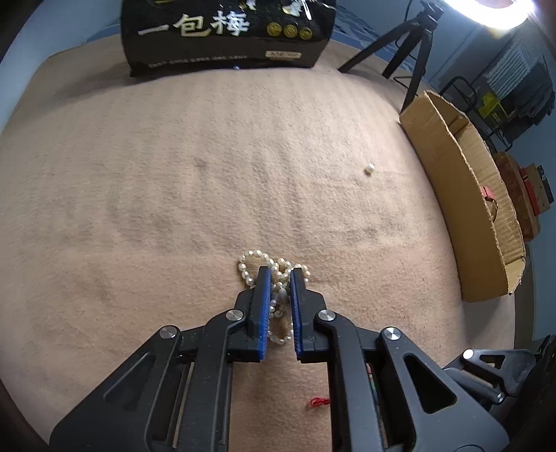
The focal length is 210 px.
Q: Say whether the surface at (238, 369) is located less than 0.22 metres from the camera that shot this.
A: Yes.
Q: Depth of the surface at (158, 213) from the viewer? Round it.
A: 0.12 metres.
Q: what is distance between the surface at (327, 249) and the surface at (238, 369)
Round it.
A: 0.10 metres.
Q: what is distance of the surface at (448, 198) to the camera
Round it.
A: 0.18 metres.
